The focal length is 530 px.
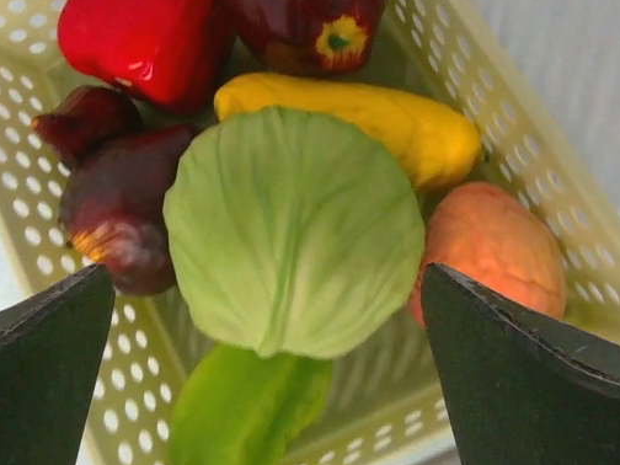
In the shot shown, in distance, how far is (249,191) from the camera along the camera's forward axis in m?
0.173

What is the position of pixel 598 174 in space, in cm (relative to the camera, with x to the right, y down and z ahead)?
(13.2, -2.7, 25.3)

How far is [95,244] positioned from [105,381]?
6.0cm

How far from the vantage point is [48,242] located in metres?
0.237

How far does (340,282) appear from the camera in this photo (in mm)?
173

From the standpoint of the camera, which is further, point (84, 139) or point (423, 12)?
point (84, 139)

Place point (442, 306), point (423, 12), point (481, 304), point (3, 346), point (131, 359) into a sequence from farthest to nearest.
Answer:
1. point (131, 359)
2. point (423, 12)
3. point (442, 306)
4. point (481, 304)
5. point (3, 346)

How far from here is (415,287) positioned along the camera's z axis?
217 millimetres

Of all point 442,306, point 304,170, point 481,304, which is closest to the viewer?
point 481,304

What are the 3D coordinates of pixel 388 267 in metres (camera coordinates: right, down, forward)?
(0.026, 0.012, 0.180)

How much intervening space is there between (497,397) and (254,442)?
0.141m

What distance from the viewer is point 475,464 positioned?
0.117m

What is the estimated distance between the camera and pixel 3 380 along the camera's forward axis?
0.086 metres

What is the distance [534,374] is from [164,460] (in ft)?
0.626

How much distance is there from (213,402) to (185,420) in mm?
15

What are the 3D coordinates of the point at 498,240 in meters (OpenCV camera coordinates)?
(0.069, 0.003, 0.200)

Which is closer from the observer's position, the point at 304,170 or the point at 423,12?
the point at 304,170

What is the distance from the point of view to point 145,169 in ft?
0.732

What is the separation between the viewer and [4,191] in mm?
227

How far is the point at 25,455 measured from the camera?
9.4 centimetres

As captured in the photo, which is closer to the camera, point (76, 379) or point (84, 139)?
point (76, 379)

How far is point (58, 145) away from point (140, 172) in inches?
2.30

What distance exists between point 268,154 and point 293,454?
0.162 meters
